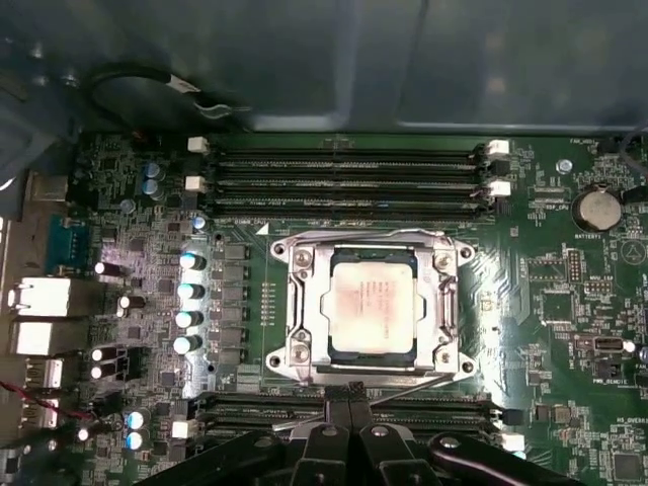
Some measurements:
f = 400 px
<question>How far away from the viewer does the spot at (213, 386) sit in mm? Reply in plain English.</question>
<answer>In camera coordinates, the spot at (213, 386) has a depth of 198 mm.</answer>
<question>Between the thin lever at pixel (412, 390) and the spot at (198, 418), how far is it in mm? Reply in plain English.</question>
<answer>Going straight from the spot at (198, 418) to the thin lever at pixel (412, 390) covers 101 mm.</answer>
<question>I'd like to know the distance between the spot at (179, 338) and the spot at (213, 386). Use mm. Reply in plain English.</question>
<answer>The distance from the spot at (179, 338) to the spot at (213, 386) is 29 mm.</answer>
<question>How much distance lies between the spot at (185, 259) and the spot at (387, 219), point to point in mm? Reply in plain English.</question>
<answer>The spot at (185, 259) and the spot at (387, 219) are 103 mm apart.</answer>
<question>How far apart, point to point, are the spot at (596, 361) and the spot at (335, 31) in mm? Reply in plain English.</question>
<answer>Taking depth into account, the spot at (596, 361) and the spot at (335, 31) are 191 mm apart.</answer>
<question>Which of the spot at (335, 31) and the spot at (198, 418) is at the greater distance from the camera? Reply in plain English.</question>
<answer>In terms of distance to the camera, between the spot at (335, 31) and the spot at (198, 418) the larger belongs to the spot at (198, 418).</answer>
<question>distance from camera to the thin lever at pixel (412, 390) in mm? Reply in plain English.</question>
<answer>The image puts the thin lever at pixel (412, 390) at a depth of 192 mm.</answer>
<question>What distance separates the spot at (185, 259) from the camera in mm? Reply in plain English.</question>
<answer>From the lens, the spot at (185, 259) is about 198 mm away.</answer>
